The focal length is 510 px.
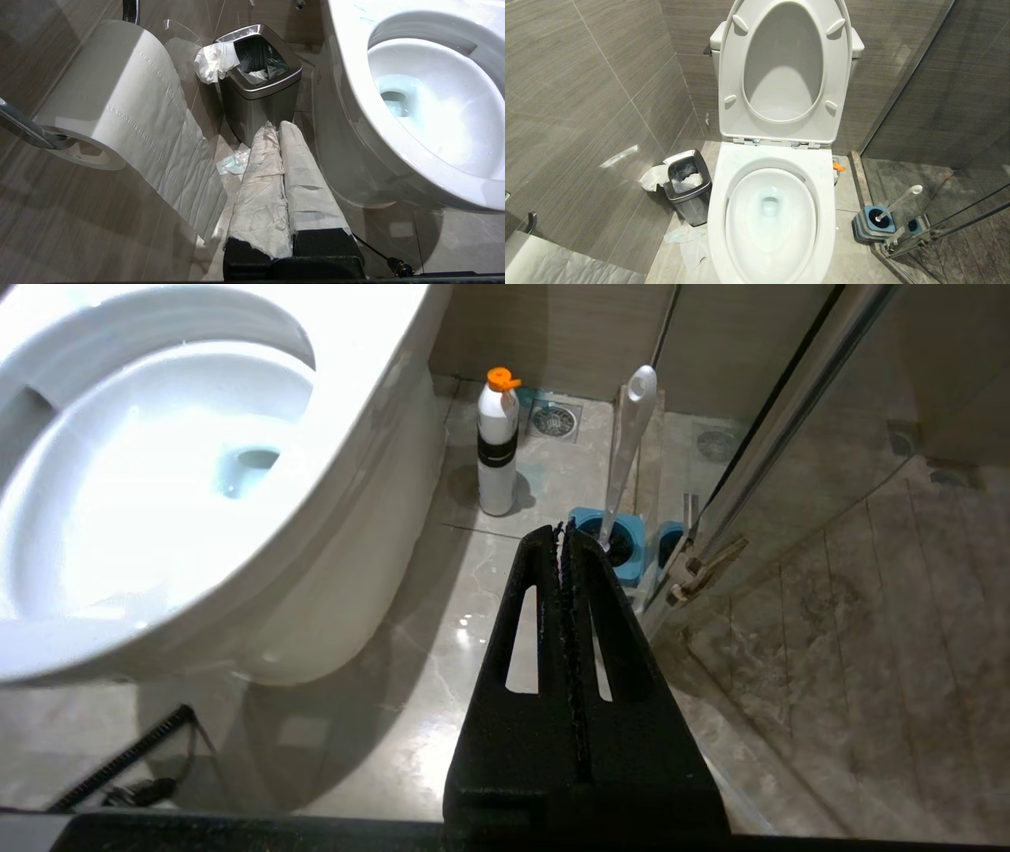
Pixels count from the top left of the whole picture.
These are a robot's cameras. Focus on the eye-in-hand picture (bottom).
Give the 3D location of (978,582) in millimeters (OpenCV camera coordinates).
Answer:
(789, 20, 837)

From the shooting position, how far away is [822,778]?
67.2 cm

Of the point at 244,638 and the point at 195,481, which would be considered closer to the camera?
the point at 244,638

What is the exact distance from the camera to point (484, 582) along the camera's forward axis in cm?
82.2

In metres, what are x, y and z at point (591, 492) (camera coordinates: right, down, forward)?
(0.152, -0.142, 0.919)

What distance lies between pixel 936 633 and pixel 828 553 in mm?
196

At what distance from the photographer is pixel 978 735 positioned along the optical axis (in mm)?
701

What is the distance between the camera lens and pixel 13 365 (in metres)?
0.464

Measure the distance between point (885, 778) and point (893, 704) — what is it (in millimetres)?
116

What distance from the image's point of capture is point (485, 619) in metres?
0.786

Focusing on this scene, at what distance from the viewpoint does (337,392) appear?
447 millimetres

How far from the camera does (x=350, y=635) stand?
28.17 inches

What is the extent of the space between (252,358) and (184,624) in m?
0.356

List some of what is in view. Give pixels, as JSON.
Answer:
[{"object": "coiled black cable", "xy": [126, 756]}]

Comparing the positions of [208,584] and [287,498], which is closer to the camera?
[208,584]

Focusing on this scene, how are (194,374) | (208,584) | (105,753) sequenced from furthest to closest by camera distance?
1. (105,753)
2. (194,374)
3. (208,584)

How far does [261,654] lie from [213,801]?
0.748 feet

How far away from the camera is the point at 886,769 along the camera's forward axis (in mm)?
680
